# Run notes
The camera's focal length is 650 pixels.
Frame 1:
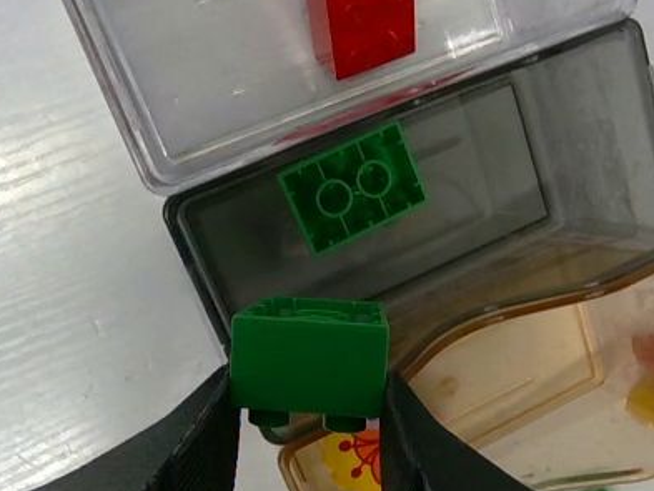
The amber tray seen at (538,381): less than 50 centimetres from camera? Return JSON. {"value": true}
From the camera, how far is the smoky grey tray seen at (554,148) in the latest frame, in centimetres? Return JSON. {"value_cm": 26.9}
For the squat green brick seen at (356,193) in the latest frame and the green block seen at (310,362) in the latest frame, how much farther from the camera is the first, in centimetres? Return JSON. {"value_cm": 10.3}
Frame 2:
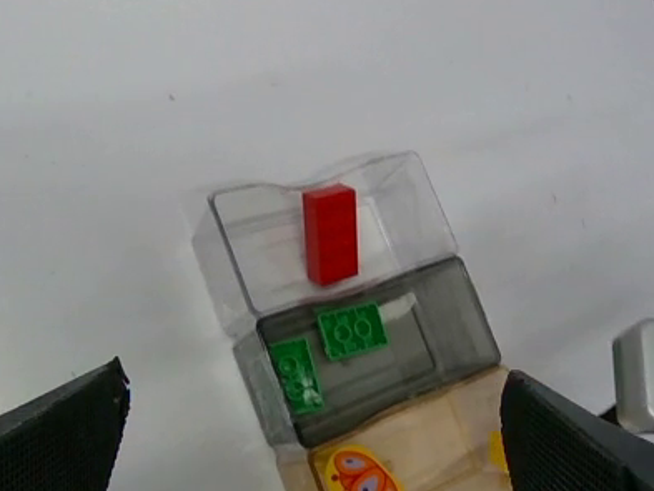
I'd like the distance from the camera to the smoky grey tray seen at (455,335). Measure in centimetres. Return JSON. {"value_cm": 47.2}
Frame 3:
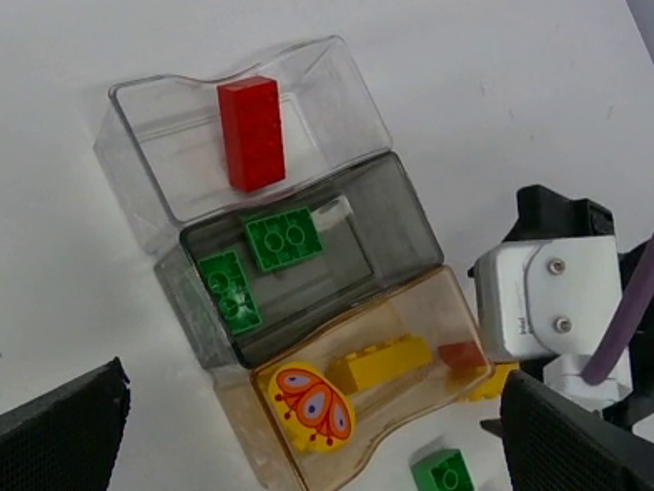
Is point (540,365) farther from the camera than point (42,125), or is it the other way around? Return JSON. {"value": "point (42,125)"}
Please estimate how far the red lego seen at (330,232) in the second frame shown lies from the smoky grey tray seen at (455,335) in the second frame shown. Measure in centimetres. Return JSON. {"value_cm": 12.1}
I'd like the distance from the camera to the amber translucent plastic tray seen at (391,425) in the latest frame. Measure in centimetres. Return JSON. {"value_cm": 40.2}
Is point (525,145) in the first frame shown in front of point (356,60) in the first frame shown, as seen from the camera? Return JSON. {"value": false}
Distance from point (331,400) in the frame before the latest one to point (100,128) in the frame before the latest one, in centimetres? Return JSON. {"value_cm": 24.1}
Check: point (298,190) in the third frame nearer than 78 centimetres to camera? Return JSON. {"value": true}
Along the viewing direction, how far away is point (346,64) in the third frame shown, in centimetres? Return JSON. {"value_cm": 42.6}
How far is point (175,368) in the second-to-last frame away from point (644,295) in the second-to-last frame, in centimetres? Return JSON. {"value_cm": 45.0}
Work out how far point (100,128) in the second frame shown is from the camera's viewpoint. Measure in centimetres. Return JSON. {"value_cm": 44.4}
